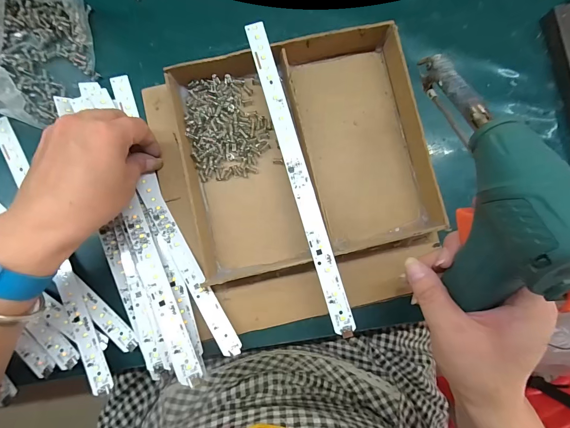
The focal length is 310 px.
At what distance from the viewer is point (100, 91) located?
1.023ft

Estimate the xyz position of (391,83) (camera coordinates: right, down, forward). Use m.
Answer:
(0.111, -0.136, 0.320)

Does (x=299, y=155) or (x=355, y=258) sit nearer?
(x=299, y=155)

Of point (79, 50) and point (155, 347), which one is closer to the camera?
point (155, 347)

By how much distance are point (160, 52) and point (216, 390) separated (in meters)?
0.356

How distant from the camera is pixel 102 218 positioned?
23.7 centimetres

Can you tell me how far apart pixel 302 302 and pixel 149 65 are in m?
0.292

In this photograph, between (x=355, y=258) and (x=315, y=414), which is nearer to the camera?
(x=315, y=414)

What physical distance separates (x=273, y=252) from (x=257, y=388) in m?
0.138

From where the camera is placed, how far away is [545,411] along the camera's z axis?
598 mm

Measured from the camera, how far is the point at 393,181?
0.309m

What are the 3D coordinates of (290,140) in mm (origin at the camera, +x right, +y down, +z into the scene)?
(5, -66, 275)

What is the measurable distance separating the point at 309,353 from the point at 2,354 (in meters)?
0.270

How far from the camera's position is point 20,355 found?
27.0cm

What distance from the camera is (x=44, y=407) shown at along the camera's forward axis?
1.076 meters

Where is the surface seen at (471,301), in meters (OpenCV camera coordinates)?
(0.122, 0.057, 0.200)

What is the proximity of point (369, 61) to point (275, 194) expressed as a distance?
17.1 cm

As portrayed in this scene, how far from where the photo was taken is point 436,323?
0.667 feet

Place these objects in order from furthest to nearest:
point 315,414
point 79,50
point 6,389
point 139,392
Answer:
point 139,392, point 79,50, point 6,389, point 315,414

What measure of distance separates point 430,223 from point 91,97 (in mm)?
358

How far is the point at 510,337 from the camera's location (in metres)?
0.186

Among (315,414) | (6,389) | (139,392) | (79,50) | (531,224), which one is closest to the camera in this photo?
(531,224)

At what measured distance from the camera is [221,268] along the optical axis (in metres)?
0.294
